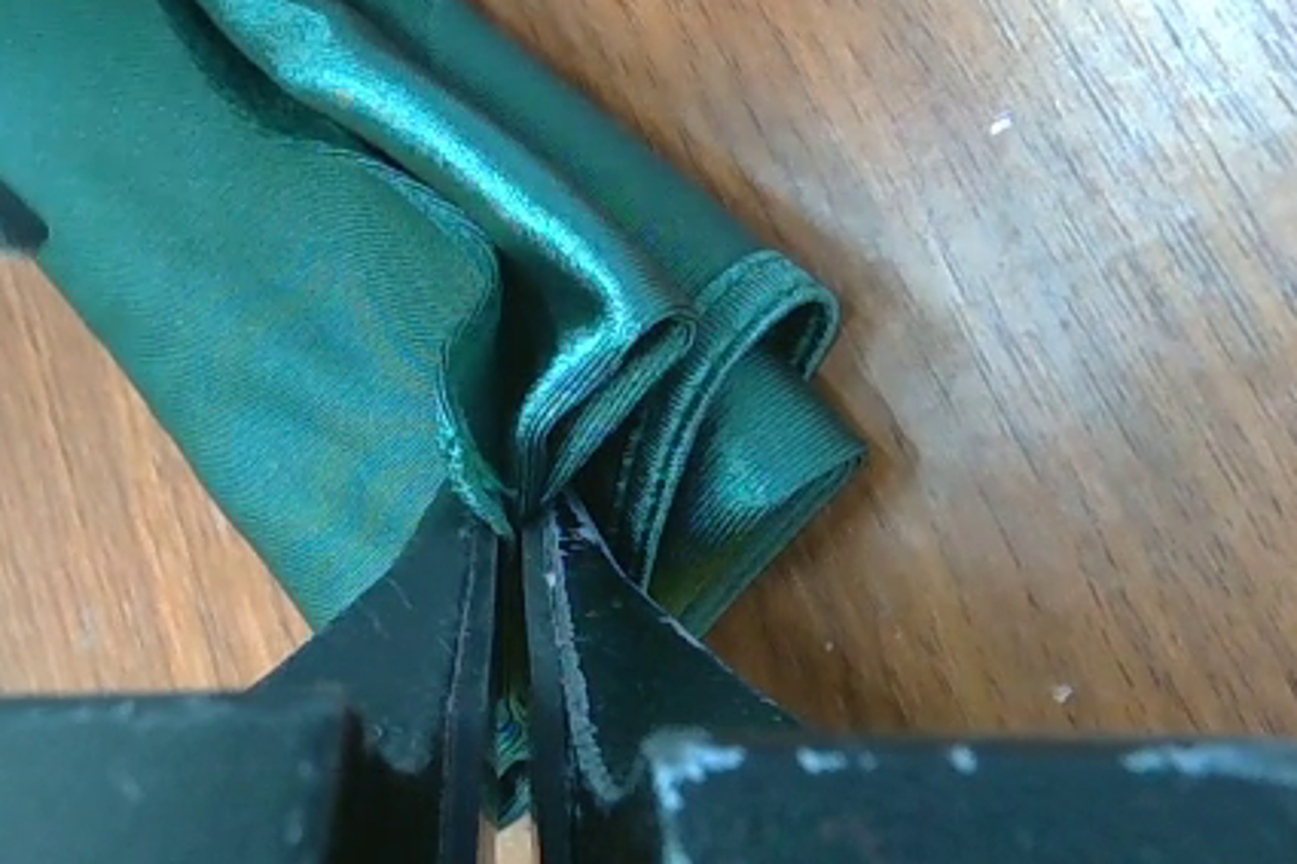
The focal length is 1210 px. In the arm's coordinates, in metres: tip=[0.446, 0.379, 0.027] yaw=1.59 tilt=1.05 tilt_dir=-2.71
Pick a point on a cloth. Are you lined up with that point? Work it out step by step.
Cloth: at (389, 273)
Spot straight below the gripper: (559, 491)
Offset right in the picture ≈ -0.018 m
Offset up in the picture ≈ 0.029 m
Picture right, in the arm's axes = (cos(yaw), sin(yaw)) = (cos(1.59), sin(1.59)) = (-0.019, 1.000)
Picture up, in the arm's axes = (-sin(yaw), cos(yaw)) = (-1.000, -0.019)
Move = offset right · picture right + offset up · picture up = -0.018 · (-0.019, 1.000) + 0.029 · (-1.000, -0.019) = (-0.029, -0.019) m
Goal = tip + move = (0.446, 0.379) + (-0.029, -0.019) = (0.417, 0.360) m
Length of the move = √((-0.029)² + (-0.019)²) = 0.035 m
Lined up (within 0.02 m)? 0.035 ≥ 0.02, so no
